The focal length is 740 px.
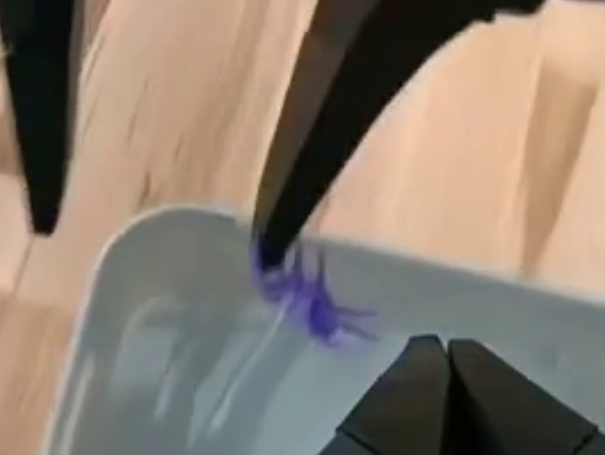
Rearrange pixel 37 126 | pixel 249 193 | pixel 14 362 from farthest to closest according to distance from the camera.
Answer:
pixel 249 193, pixel 14 362, pixel 37 126

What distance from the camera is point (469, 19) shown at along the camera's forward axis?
5.61 inches

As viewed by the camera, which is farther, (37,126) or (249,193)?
(249,193)

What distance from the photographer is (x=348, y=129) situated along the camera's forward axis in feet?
0.510

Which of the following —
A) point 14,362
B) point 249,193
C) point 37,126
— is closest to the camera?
point 37,126

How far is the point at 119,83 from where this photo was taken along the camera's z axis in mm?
293

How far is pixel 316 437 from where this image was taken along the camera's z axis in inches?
10.80

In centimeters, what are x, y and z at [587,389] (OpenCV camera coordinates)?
(10.2, 5.8, 25.3)

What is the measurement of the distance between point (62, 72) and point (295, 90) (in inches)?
1.94

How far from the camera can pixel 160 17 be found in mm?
304

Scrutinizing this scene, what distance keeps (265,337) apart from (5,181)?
10.7cm

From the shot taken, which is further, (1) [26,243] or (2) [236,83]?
(2) [236,83]

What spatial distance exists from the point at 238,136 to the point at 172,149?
0.026 meters

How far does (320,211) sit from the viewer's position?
0.981 feet

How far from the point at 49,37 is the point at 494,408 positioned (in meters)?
0.104

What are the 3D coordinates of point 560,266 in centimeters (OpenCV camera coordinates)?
(11.5, 1.7, 31.8)

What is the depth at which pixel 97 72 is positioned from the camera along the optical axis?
0.958 ft

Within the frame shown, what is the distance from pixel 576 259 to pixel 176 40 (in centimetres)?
19.4

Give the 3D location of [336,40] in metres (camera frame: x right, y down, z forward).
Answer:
(0.008, -0.039, 0.154)

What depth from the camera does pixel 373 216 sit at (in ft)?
0.996

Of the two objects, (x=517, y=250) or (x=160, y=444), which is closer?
(x=160, y=444)

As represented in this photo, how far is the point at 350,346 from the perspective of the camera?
28.2 cm
